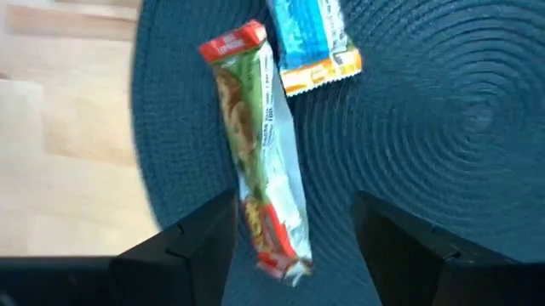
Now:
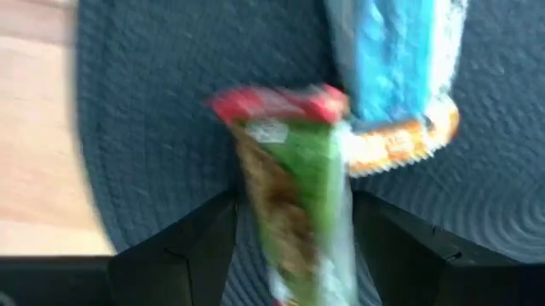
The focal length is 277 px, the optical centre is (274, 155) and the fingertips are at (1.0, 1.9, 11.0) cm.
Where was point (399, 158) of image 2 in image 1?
[319, 81]
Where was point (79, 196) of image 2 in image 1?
[127, 139]
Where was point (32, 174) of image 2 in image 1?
[100, 123]
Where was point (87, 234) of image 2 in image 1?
[130, 170]
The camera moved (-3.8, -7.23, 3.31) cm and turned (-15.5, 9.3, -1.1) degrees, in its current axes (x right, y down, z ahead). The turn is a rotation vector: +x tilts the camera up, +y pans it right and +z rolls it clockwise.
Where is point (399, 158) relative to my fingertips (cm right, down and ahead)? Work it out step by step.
In image 1: (319, 81)
Lens distortion: small
Without the rotation = (319, 81) rotated by (15.5, -9.3, 1.1) degrees = (278, -6)
Shift in y = -6 − 158 = -164 px
Pixels from centre = -6 − 155 = -161 px
Depth = (focal length × move down − pixels from centre × move ahead) / shift = (277 × (-7.23) − (-161) × 3.31) / (-164) = (-2002.71 − (-532.91)) / (-164) = -1469.8 / (-164) = 9.0 cm
Right of the camera = (x − centre x) × depth / focal length = (399 − 274) × 9.0 / 277 = 4.1 cm
Down from the camera = (y − centre y) × depth / focal length = (158 − 155) × 9.0 / 277 = 0.1 cm
Offset = (right, down, depth) − fingertips = (4.1, 0.1, 9.0) − (1.0, 1.9, 11.0) = (3.1, -1.8, -2.0) cm
Between the fingers? no
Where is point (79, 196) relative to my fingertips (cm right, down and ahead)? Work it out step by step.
In image 1: (127, 139)
Lens distortion: small
Without the rotation = (127, 139) rotated by (15.5, -9.3, 1.1) degrees = (53, 50)
Shift in y = 50 − 196 = -146 px
Pixels from centre = 50 − 155 = -105 px
Depth = (focal length × move down − pixels from centre × move ahead) / shift = (277 × (-7.23) − (-105) × 3.31) / (-146) = (-2002.71 − (-347.55)) / (-146) = -1655.16 / (-146) = 11.3 cm
Right of the camera = (x − centre x) × depth / focal length = (79 − 274) × 11.3 / 277 = -8.0 cm
Down from the camera = (y − centre y) × depth / focal length = (196 − 155) × 11.3 / 277 = 1.7 cm
Offset = (right, down, depth) − fingertips = (-8.0, 1.7, 11.3) − (1.0, 1.9, 11.0) = (-9.0, -0.2, 0.3) cm
Between the fingers? no
